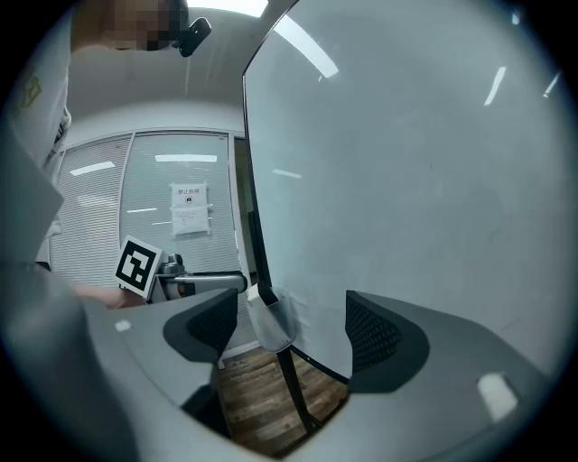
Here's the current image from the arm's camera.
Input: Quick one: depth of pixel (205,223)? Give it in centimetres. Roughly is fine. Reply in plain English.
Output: It's 113cm away.
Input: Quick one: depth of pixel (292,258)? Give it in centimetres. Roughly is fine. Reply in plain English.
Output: It's 22cm away.
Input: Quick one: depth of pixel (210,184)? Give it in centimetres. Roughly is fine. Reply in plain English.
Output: It's 120cm away.
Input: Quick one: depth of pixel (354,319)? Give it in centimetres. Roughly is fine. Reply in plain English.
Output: It's 7cm away.
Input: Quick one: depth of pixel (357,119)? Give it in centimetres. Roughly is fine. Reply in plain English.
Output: It's 11cm away.
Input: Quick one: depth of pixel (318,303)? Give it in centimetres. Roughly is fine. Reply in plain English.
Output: It's 18cm away.
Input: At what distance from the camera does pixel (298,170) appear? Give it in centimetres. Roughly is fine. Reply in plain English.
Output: I'd say 19cm.
